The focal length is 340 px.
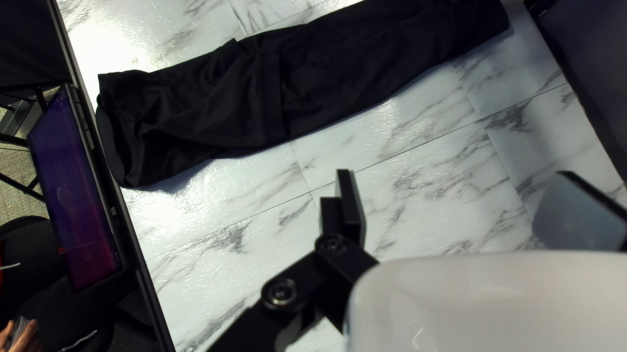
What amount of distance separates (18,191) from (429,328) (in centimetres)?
191.9

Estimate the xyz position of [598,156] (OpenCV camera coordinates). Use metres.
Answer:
(0.470, -0.034, 0.548)

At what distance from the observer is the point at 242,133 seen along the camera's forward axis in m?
0.579

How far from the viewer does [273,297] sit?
0.094m

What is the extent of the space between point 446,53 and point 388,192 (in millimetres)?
250

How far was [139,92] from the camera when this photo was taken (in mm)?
584

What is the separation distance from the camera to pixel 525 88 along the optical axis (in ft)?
1.870

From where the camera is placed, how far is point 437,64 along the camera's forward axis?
578mm

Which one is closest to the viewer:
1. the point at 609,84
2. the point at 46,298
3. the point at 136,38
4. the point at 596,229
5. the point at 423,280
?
the point at 423,280

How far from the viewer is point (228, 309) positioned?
22.36 inches

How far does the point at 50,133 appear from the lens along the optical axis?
671 millimetres

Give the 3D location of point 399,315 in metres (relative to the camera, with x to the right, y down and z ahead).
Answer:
(0.019, 0.027, 0.068)

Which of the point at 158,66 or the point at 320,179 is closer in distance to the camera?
the point at 320,179

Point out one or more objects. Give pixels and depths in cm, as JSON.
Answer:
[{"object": "monitor", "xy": [75, 189], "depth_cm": 63.5}]

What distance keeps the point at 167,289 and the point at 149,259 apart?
0.060 meters

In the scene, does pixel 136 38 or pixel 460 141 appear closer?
pixel 460 141

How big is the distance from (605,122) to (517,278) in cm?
65.8

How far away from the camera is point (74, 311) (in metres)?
0.847
